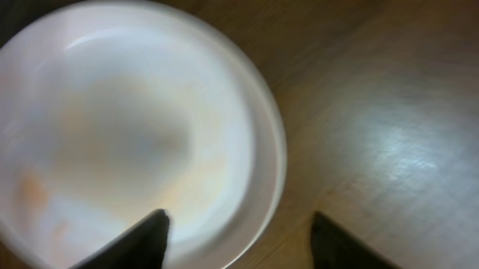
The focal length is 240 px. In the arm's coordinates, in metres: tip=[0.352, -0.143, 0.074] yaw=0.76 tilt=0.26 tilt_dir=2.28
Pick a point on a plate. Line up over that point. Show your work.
Plate: pixel (142, 127)
Spot straight below the gripper: (236, 164)
Offset right in the picture: about -0.064 m
Offset up in the picture: about 0.026 m
Picture right, in the arm's axes = (cos(yaw), sin(yaw)) = (cos(0.76), sin(0.76)) = (0.725, 0.689)
Picture up, in the arm's axes = (-sin(yaw), cos(yaw)) = (-0.689, 0.725)
Move = offset right * picture right + offset up * picture up = -0.064 * (0.725, 0.689) + 0.026 * (-0.689, 0.725) = (-0.064, -0.025) m
Target = tip + move = (0.352, -0.143) + (-0.064, -0.025) = (0.288, -0.168) m
Distance to move = sqrt((-0.064)^2 + (-0.025)^2) = 0.069 m
Already lined up (within 0.02 m)? 0.069 >= 0.02, so no
